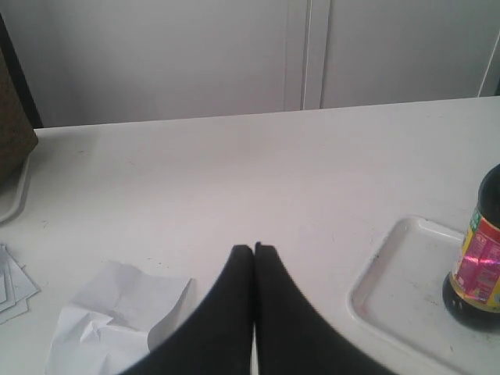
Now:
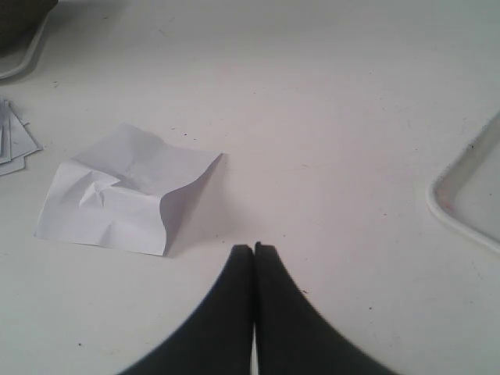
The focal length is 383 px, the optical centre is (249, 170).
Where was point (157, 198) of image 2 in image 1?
[145, 333]
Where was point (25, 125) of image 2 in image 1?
[22, 267]
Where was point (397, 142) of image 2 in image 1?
[324, 256]
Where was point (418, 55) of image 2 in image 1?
[336, 174]
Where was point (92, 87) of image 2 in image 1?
[76, 224]
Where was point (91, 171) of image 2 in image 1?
[88, 312]
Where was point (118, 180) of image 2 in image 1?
[111, 318]
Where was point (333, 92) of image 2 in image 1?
[275, 213]
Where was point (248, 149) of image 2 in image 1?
[211, 273]
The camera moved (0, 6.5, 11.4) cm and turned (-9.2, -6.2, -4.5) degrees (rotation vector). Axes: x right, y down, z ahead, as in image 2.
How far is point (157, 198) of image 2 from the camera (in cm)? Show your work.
In image 1: (145, 333)
Lens distortion: small
Without the rotation = (145, 333) rotated by (9.2, 6.2, 4.5) degrees = (183, 255)
Parallax in y = 255 - 198 = 57 px
Pixels from centre = 255 - 170 = 85 px
Depth = (focal length * move down - pixels from centre * move ahead) / parallax = (383 * 6.5 - 85 * 11.4) / 57 = (2489.5 - 969) / 57 = 1520.5 / 57 = 26.7 cm
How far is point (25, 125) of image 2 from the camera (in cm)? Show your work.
In image 1: (22, 267)
Lens distortion: small
Without the rotation = (22, 267) rotated by (9.2, 6.2, 4.5) degrees = (75, 185)
Parallax in y = 185 - 125 = 60 px
Pixels from centre = 185 - 170 = 15 px
Depth = (focal length * move down - pixels from centre * move ahead) / parallax = (383 * 6.5 - 15 * 11.4) / 60 = (2489.5 - 171) / 60 = 2318.5 / 60 = 38.6 cm
